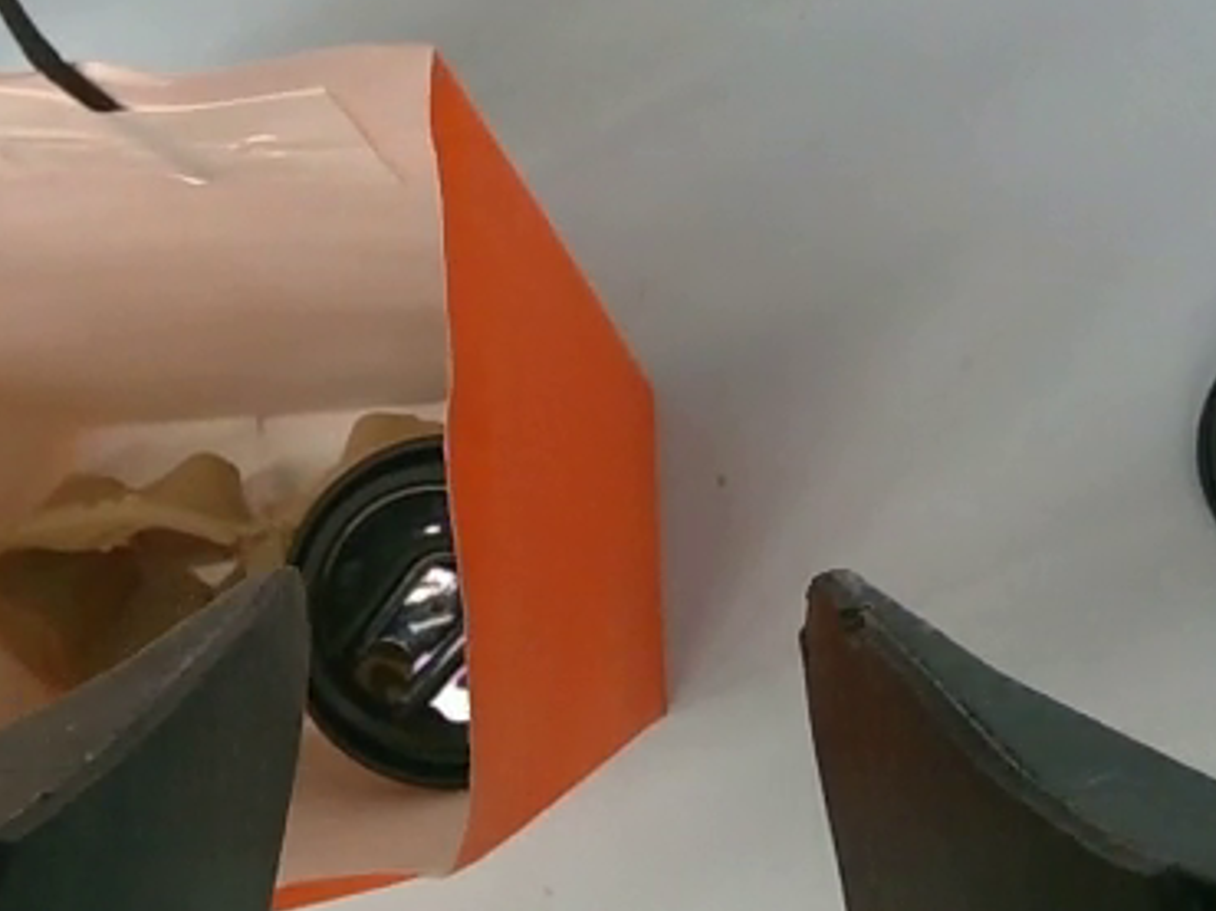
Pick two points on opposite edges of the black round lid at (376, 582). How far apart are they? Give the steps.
Real size ≈ 8.0 cm
Edge pixels: (362, 462), (400, 779)
Size in the image = √((400 - 362)² + (779 - 462)²) = 319 px
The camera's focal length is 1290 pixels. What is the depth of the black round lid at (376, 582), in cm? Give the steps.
Distance = focal length · real size / size in the image = 1290 · 8.0 / 319 = 32.4 cm
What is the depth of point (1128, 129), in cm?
41.8
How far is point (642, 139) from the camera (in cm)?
44.7
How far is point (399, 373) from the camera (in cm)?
38.6
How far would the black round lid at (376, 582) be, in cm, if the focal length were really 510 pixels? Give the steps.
Distance = focal length · real size / size in the image = 510 · 8.0 / 319 = 12.8 cm
